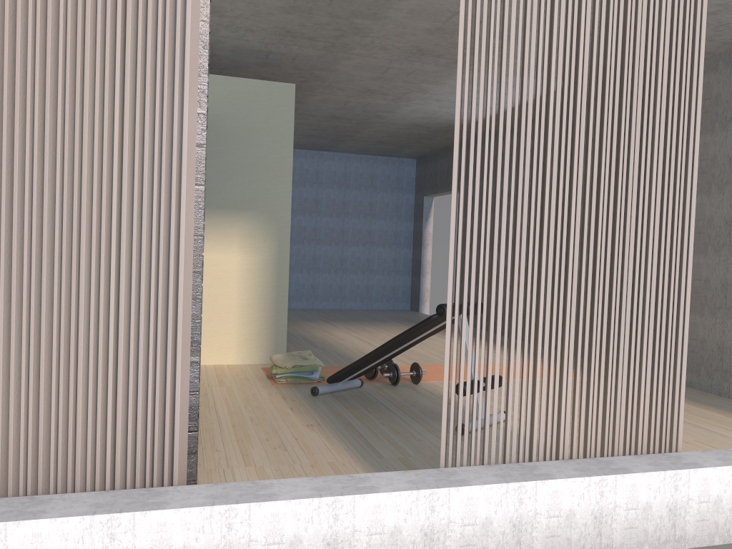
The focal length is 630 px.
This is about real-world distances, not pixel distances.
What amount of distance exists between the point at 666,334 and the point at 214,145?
406 cm

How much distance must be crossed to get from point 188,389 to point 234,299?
3.52 meters

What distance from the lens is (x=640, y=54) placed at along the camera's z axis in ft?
8.29

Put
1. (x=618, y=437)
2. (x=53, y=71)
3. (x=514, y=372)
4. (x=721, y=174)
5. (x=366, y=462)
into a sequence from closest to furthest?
1. (x=53, y=71)
2. (x=618, y=437)
3. (x=366, y=462)
4. (x=721, y=174)
5. (x=514, y=372)

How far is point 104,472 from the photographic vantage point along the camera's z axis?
203 centimetres

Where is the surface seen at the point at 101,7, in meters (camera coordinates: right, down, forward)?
(-0.81, -0.82, 1.95)

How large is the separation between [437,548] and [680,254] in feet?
5.14

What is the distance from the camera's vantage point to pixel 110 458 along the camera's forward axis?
201 cm

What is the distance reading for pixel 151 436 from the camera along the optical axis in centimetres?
206

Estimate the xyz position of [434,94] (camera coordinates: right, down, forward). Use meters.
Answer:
(0.74, -1.94, 6.82)

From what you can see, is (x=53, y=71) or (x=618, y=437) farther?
(x=618, y=437)

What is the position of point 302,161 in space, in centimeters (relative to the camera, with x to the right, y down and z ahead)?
(-111, -197, 1100)

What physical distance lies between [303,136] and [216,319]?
4895mm

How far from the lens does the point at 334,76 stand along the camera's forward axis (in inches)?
248

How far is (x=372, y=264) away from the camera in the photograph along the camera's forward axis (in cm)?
1146

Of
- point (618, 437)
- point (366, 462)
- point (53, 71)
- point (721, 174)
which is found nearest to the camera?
point (53, 71)

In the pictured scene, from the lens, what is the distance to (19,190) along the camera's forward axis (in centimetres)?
191

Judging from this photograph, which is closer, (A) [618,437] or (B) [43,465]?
(B) [43,465]

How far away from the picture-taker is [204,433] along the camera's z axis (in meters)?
3.52

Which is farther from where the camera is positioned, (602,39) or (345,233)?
(345,233)

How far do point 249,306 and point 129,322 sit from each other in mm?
3606

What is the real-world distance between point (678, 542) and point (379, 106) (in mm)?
5985

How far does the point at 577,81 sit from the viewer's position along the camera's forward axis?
2457mm
